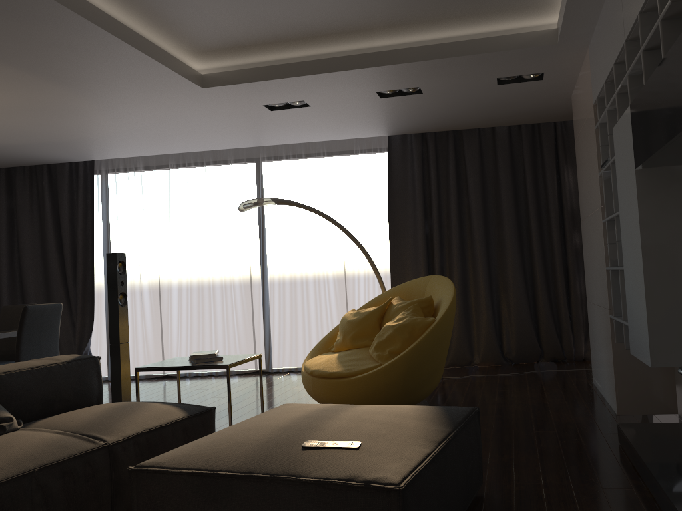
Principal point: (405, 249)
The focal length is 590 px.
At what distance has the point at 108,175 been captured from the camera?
692 centimetres

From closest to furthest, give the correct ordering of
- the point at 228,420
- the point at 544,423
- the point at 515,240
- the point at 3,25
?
the point at 3,25, the point at 544,423, the point at 228,420, the point at 515,240

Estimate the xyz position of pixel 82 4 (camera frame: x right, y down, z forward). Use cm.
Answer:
(-174, -132, 316)

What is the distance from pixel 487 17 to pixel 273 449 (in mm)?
3062

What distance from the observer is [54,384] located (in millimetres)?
3057

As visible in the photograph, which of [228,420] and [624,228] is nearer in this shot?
[624,228]

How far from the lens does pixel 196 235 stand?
684 cm

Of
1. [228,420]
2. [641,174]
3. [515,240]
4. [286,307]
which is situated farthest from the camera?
[286,307]

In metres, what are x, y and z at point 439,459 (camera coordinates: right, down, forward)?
(0.12, 0.75, 2.09)

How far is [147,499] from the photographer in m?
2.05

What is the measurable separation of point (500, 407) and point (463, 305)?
198cm

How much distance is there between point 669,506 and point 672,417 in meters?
1.70

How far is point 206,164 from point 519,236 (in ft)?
12.1

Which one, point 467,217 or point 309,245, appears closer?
point 467,217

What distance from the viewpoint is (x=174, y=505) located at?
78.5 inches

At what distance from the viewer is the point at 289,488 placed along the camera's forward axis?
6.11 feet

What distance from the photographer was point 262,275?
6.67 meters

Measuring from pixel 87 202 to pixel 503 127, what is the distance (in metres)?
4.81

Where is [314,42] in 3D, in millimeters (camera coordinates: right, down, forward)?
(-637, -1460, 4121)

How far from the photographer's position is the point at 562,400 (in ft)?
14.6

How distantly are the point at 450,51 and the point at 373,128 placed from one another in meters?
1.90

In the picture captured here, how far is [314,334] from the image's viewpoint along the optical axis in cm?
666

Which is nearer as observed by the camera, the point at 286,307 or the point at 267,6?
the point at 267,6
